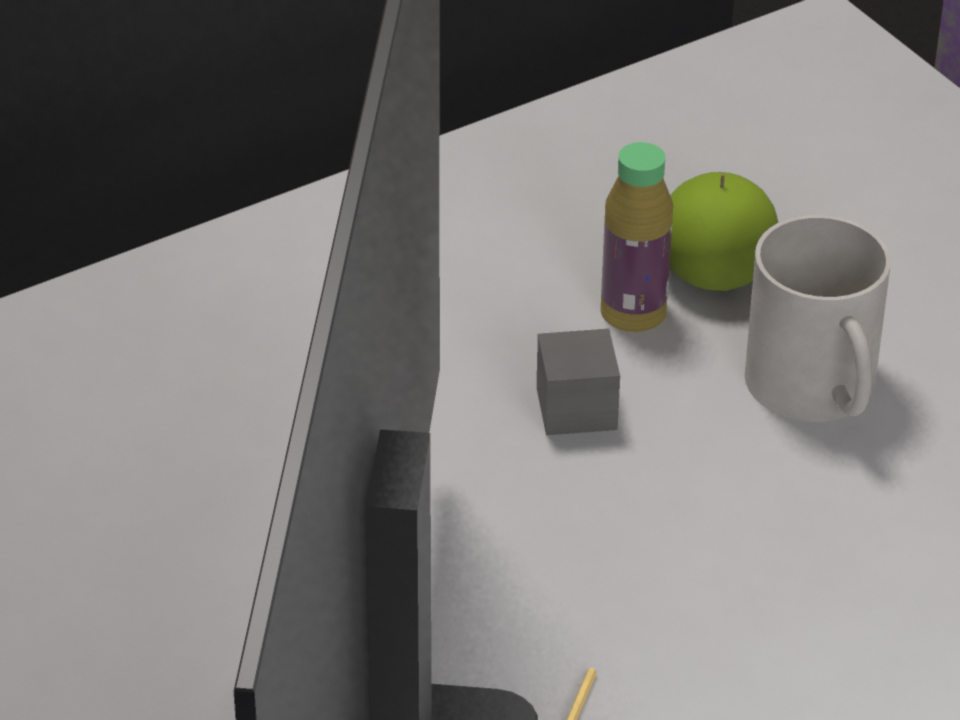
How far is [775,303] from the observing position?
5.940 feet

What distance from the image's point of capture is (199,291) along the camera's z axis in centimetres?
195.1

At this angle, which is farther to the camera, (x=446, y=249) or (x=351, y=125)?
(x=351, y=125)

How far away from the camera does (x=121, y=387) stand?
6.161 ft

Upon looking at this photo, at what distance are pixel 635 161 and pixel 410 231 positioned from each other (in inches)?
13.79

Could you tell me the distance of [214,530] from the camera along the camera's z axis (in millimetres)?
1780

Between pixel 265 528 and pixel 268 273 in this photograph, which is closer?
pixel 265 528

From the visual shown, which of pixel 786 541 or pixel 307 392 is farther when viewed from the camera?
pixel 786 541

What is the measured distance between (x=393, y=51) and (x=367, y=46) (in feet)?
2.640

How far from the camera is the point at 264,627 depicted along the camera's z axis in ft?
3.591

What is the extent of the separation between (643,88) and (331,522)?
91.7 centimetres

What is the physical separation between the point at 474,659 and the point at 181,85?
0.592 meters

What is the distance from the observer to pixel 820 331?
1.808 m

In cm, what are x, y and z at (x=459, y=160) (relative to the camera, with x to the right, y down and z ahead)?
(-1.5, -14.1, 206.3)

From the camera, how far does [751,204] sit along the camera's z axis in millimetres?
1915

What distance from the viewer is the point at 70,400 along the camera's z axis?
186.8 cm

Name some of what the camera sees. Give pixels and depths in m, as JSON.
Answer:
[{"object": "cube", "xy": [577, 381], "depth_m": 1.819}, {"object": "bottle", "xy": [637, 241], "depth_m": 1.873}]

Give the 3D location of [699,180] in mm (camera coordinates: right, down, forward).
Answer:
(146, -119, 1930)
